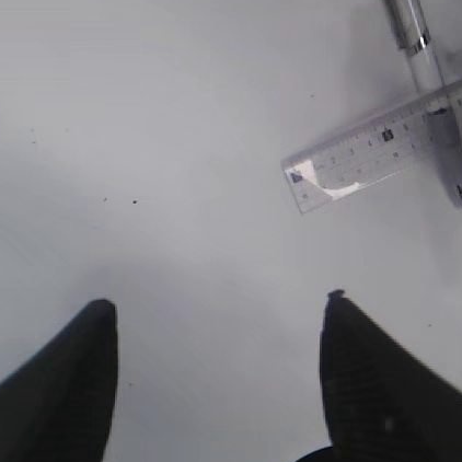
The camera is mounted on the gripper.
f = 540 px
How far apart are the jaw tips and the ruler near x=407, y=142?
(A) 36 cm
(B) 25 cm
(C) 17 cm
(C)
